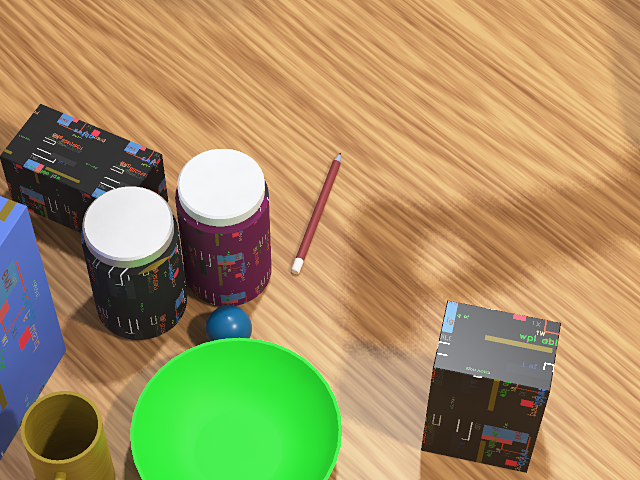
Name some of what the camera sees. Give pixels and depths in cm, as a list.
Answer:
- jar (224, 227): 128.9 cm

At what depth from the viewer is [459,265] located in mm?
1426

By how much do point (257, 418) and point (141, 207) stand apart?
0.216m

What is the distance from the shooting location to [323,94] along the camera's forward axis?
1543mm

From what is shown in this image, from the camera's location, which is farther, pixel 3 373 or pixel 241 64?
pixel 241 64

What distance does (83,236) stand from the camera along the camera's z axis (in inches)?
51.11

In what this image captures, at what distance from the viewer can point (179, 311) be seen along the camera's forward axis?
4.503 feet

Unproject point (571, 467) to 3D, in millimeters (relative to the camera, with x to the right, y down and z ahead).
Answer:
(222, 201, 1309)

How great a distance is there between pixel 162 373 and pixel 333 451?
0.168m

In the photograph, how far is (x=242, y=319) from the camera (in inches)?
53.01

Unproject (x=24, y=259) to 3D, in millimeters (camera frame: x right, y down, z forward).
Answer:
(-241, 16, 1209)

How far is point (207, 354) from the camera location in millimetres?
1329

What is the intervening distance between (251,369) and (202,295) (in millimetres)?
95

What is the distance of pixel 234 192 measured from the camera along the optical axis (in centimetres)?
129.1

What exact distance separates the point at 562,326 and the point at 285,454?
29.0 cm

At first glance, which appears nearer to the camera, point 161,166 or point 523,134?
point 161,166

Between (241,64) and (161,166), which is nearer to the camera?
(161,166)

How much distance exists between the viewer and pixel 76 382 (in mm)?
1353
